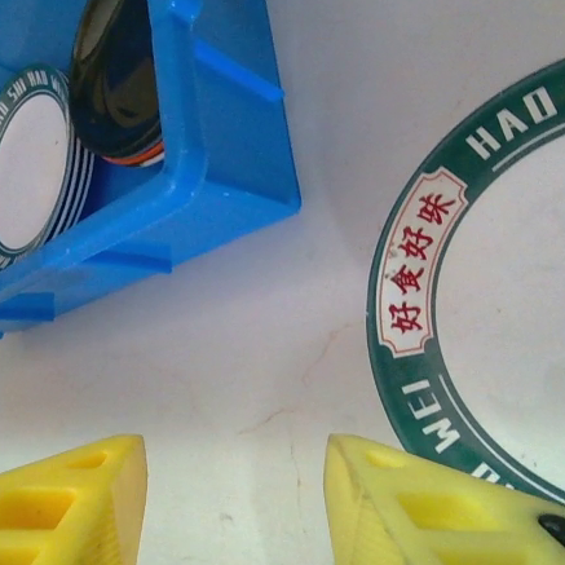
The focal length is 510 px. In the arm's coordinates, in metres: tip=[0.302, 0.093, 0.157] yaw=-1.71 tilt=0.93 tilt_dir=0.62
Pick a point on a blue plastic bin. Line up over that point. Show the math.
Blue plastic bin: pixel (226, 180)
Spot straight below the gripper: (477, 406)
Offset right in the picture ≈ -0.074 m
Offset up in the picture ≈ 0.092 m
Picture right, in the arm's axes = (cos(yaw), sin(yaw)) = (cos(-1.71), sin(-1.71)) = (-0.139, -0.990)
Picture up, in the arm's axes = (-sin(yaw), cos(yaw)) = (0.990, -0.139)
Move = offset right × picture right + offset up × picture up = -0.074 × (-0.139, -0.990) + 0.092 × (0.990, -0.139) = (0.101, 0.060) m
Target = tip + move = (0.302, 0.093) + (0.101, 0.060) = (0.403, 0.153) m
Length of the move = √(0.101² + 0.060²) = 0.117 m
Lined up before moving (within 0.02 m)? 0.117 ≥ 0.02, so no
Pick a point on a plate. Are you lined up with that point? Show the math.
Plate: pixel (506, 307)
Spot straight below the gripper: (477, 406)
Offset right in the picture ≈ 0.013 m
Offset up in the picture ≈ 0.037 m
Picture right, in the arm's axes = (cos(yaw), sin(yaw)) = (cos(-1.71), sin(-1.71)) = (-0.139, -0.990)
Picture up, in the arm's axes = (-sin(yaw), cos(yaw)) = (0.990, -0.139)
Move = offset right × picture right + offset up × picture up = 0.013 × (-0.139, -0.990) + 0.037 × (0.990, -0.139) = (0.035, -0.018) m
Target = tip + move = (0.302, 0.093) + (0.035, -0.018) = (0.337, 0.075) m
Length of the move = √(0.035² + (-0.018)²) = 0.039 m
Lined up (within 0.02 m)? 0.039 ≥ 0.02, so no
